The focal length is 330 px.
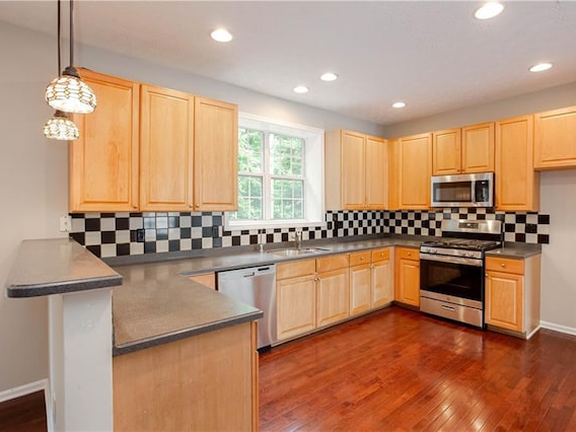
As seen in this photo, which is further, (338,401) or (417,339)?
(417,339)

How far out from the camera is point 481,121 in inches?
158

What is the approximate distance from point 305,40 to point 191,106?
42.2 inches

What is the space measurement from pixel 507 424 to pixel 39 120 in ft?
12.2

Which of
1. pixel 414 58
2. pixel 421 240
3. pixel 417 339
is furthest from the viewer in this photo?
pixel 421 240

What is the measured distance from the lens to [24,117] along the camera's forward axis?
2413mm

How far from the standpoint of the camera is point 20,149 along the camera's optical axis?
240 centimetres

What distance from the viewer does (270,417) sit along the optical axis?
2130 mm

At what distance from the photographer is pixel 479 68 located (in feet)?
9.68

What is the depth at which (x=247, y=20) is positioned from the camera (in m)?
2.24

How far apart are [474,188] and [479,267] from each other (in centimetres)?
92

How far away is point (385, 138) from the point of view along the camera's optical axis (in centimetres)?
510

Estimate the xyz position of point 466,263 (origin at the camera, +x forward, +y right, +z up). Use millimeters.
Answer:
(3631, 1978, -520)

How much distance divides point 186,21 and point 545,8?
2.30 metres

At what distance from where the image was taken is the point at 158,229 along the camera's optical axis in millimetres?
3018

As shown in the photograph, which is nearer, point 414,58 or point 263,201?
point 414,58

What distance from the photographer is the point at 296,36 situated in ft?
7.94

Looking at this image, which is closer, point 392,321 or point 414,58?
point 414,58

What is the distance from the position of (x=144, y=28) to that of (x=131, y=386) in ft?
7.52

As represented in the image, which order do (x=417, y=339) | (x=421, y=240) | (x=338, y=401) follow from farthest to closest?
(x=421, y=240), (x=417, y=339), (x=338, y=401)

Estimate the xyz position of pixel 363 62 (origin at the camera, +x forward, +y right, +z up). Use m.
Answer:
(2.85, 0.65, 1.32)

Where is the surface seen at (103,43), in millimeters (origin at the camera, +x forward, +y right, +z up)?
(2588, -1396, 1315)

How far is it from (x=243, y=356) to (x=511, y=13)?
8.49 feet
